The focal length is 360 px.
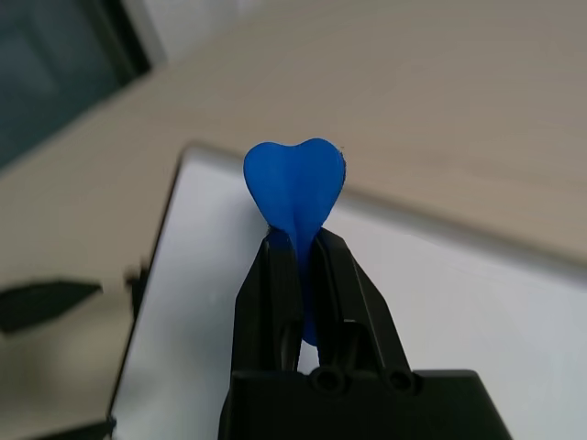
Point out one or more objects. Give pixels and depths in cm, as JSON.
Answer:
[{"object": "eraser", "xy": [293, 180], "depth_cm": 11.9}]

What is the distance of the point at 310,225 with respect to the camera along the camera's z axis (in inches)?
4.56

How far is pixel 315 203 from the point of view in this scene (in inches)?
4.59

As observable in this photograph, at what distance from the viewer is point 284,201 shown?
118mm
